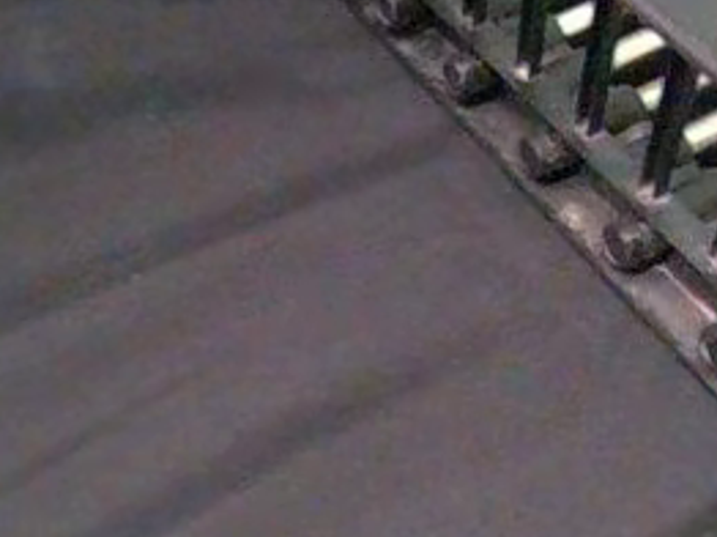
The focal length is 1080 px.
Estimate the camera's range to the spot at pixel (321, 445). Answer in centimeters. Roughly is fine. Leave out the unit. 22
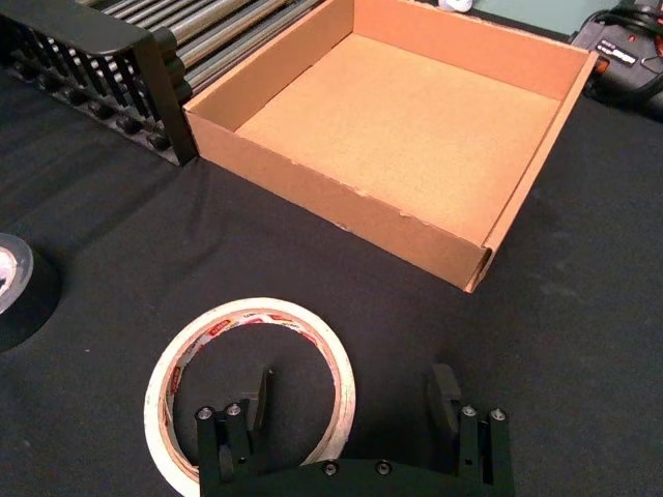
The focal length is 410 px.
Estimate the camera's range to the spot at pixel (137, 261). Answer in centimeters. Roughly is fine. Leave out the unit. 23
